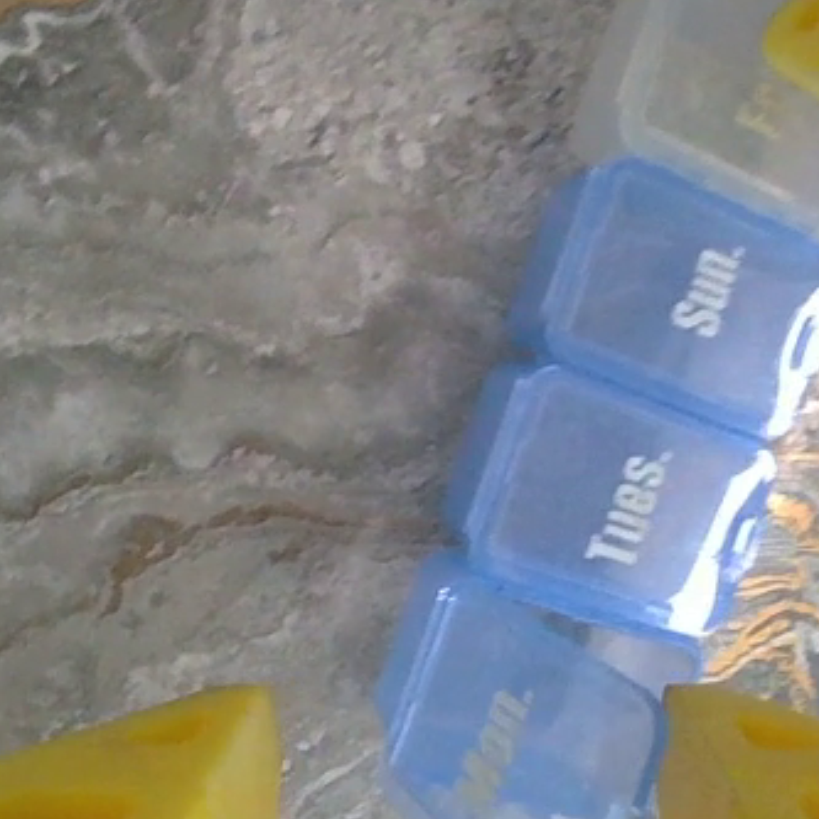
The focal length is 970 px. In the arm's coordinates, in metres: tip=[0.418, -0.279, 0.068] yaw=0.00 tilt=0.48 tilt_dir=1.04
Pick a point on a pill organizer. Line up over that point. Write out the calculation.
Pill organizer: pixel (640, 451)
Where the gripper would land: (410, 649)
Offset right in the image: about 0.030 m
Offset up in the image: about 0.024 m
Image right, in the arm's axes = (cos(yaw), sin(yaw)) = (cos(0.00), sin(0.00)) = (1.000, 0.000)
Image up, in the arm's axes = (-sin(yaw), cos(yaw)) = (0.000, 1.000)
Move = offset right * image right + offset up * image up = 0.030 * (1.000, 0.000) + 0.024 * (0.000, 1.000) = (0.030, 0.024) m
Goal = tip + move = (0.418, -0.279) + (0.030, 0.024) = (0.448, -0.255) m
Distance to move = sqrt(0.030^2 + 0.024^2) = 0.038 m
Lined up to begin with (within 0.02 m)? 0.038 >= 0.02, so no
